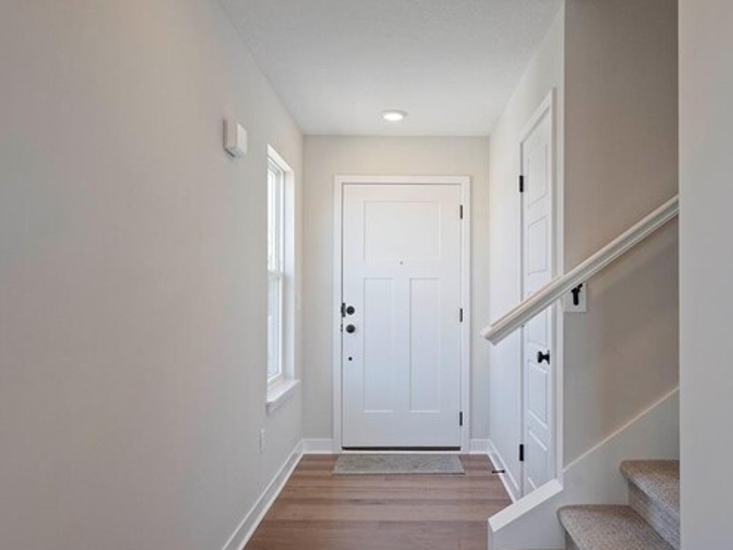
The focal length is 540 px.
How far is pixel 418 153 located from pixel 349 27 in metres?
1.74

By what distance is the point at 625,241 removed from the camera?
1.92 metres

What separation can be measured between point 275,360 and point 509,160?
198cm

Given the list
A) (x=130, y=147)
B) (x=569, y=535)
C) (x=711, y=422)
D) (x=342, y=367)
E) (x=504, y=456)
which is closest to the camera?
(x=711, y=422)

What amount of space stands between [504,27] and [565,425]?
5.55 feet

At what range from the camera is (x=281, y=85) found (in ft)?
10.1

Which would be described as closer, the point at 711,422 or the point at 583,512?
the point at 711,422

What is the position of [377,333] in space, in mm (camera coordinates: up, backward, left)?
(-437, -4021, -88)

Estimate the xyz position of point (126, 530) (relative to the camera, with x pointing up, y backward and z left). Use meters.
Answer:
(-0.68, -1.48, 0.64)

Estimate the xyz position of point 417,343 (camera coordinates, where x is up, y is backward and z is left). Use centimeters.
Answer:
(-52, -401, -39)

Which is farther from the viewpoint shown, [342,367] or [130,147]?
[342,367]

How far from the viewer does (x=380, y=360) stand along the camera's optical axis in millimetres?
4011

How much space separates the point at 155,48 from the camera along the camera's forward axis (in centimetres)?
167

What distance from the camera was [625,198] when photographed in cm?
208

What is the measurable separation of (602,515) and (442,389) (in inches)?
82.8

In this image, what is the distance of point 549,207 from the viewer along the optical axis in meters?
2.27

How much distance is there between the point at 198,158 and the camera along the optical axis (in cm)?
201

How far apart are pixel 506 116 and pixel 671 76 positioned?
1.30 metres

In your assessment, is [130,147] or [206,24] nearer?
[130,147]

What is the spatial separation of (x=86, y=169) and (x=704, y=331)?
4.64 ft

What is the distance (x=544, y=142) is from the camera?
2.41 meters

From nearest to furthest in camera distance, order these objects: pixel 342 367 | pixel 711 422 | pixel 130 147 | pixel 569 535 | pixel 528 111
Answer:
1. pixel 711 422
2. pixel 130 147
3. pixel 569 535
4. pixel 528 111
5. pixel 342 367

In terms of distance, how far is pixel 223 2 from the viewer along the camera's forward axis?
7.23 feet
